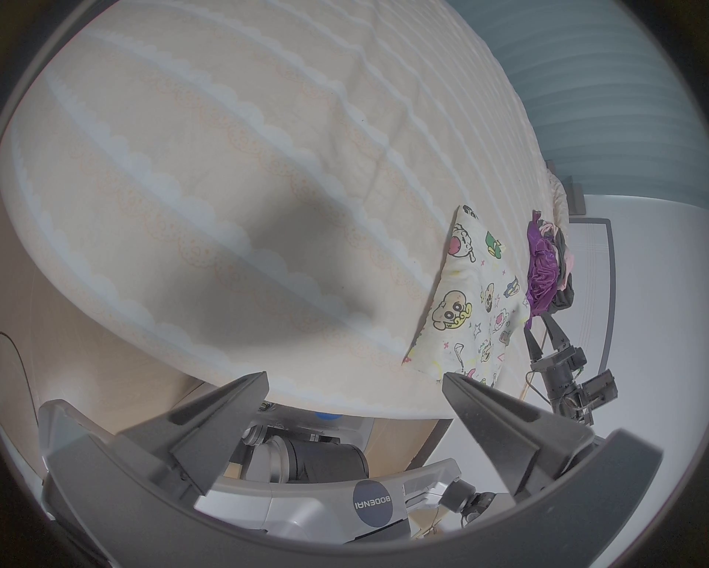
Operator: Please report the distance between the lens and point (259,231). Answer in a sentence.
Robot: The camera's distance to point (259,231) comes out to 11.3 cm.
Operator: What depth does the camera see point (385,296) at? Answer in a sentence.
Robot: The camera's distance to point (385,296) comes out to 17.2 cm.
Operator: From where the camera is, is point (473,175) the more distant one compared to point (264,305)? (Y/N)
Robot: Y.
Operator: Point (223,378) — depth? Answer in a sentence.
Robot: Looking through the camera, point (223,378) is about 11.2 cm away.
Operator: I want to know how far point (221,217) is from point (493,251). Answer in a sentence.
Robot: The segment joining point (221,217) and point (493,251) has a length of 29.2 cm.
Operator: Guess how far point (493,251) is from the lens. Answer in a sentence.
Robot: The camera is separated from point (493,251) by 21.8 cm.
Operator: Along the viewing direction, how far away is point (221,217)? Answer in a sentence.
Robot: Point (221,217) lies at roughly 10.0 cm from the camera.
